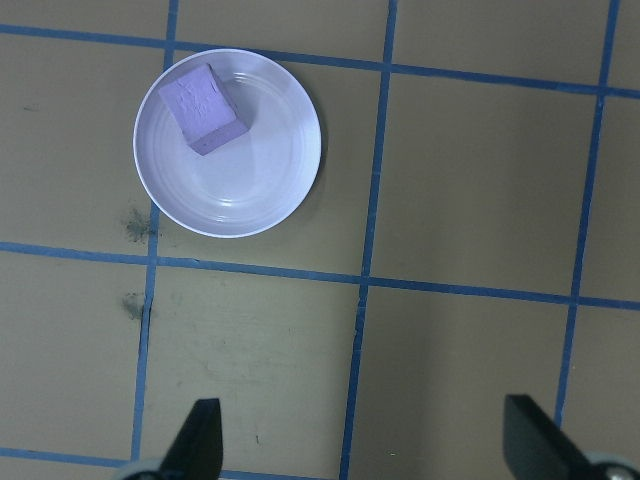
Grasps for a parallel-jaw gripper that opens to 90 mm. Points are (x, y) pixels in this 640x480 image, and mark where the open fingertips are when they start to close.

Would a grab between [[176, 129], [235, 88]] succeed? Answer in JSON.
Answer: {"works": true}

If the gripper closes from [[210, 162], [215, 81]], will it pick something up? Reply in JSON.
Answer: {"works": false, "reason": "finger_hits_object"}

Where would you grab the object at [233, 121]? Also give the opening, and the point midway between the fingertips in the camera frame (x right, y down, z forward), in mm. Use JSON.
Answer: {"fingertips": [[173, 129], [239, 92]], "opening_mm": 79, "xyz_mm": [-124, -131, 479]}

